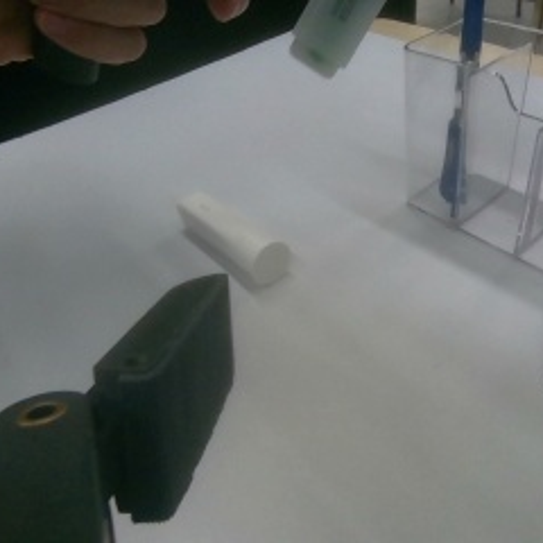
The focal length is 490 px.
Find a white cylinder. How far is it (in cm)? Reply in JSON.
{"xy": [254, 252], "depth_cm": 26.7}
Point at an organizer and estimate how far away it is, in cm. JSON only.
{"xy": [521, 125], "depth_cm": 22.8}
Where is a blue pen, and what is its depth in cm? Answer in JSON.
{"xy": [471, 37], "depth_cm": 27.3}
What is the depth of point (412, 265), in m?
0.283
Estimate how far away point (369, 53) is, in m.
0.515
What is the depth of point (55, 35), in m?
0.185
